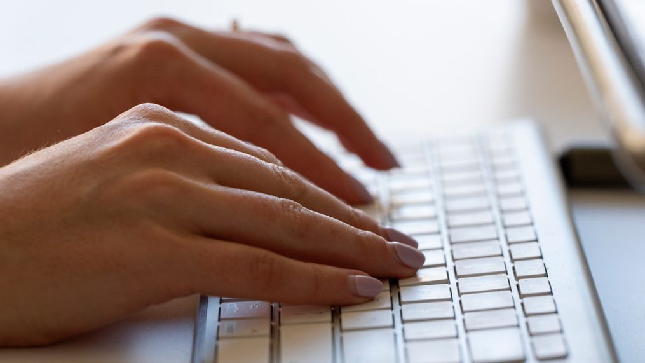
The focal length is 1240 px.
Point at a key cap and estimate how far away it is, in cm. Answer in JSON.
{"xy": [427, 311], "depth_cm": 35.4}
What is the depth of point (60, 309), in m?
0.349
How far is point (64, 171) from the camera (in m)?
0.356
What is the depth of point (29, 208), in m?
0.351
